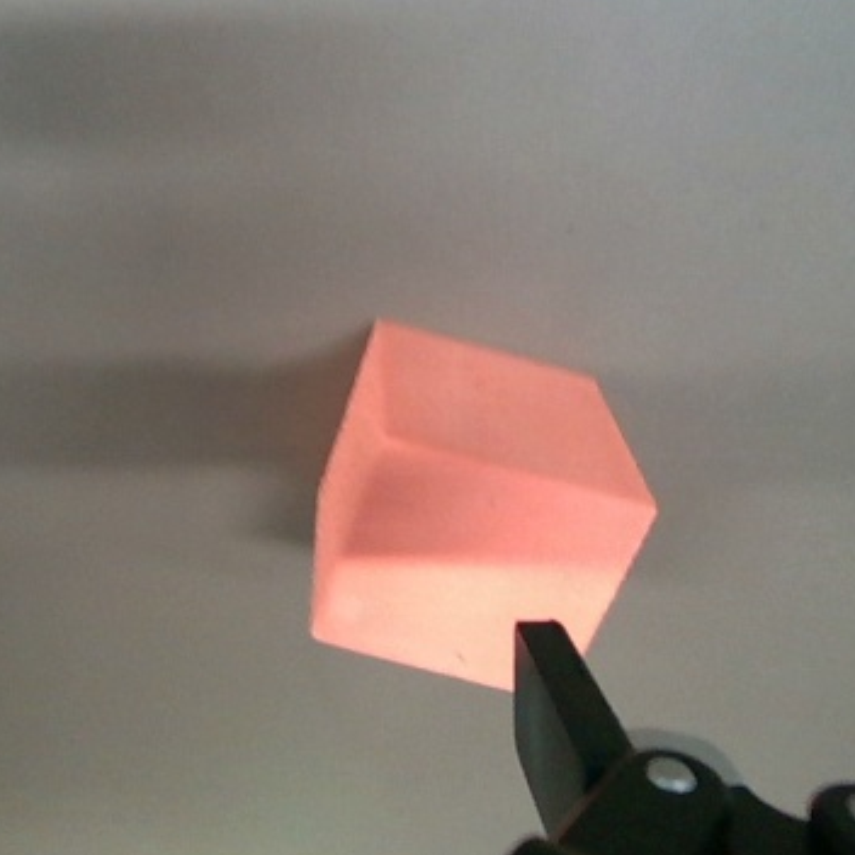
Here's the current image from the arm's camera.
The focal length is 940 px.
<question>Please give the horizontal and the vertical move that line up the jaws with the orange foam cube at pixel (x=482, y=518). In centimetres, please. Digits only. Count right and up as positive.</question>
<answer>4.9, 0.8</answer>
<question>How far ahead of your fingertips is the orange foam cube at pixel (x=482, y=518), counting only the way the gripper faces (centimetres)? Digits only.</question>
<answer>3.4</answer>
